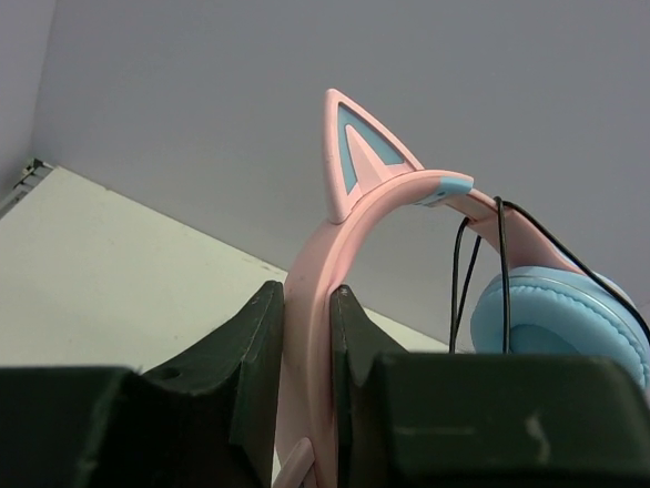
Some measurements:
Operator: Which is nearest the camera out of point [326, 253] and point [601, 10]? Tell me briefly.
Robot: Depth-wise, of point [326, 253] and point [601, 10], the nearer is point [326, 253].
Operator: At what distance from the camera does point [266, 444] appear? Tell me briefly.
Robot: The z-distance from the camera to point [266, 444] is 9.1 centimetres.
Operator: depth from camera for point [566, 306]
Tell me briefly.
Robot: The z-distance from the camera to point [566, 306] is 20.5 centimetres.
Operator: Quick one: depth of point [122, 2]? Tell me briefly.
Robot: The distance between the lens and point [122, 2] is 58.2 centimetres.
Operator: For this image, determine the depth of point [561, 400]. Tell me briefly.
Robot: The camera is separated from point [561, 400] by 3.2 centimetres.
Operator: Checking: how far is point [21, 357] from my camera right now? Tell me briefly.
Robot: The estimated depth of point [21, 357] from the camera is 53.2 centimetres.
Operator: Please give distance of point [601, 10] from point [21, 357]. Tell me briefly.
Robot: The direct distance between point [601, 10] and point [21, 357] works out to 84.6 centimetres.
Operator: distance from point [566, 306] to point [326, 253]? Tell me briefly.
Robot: The distance of point [566, 306] from point [326, 253] is about 13.6 centimetres.
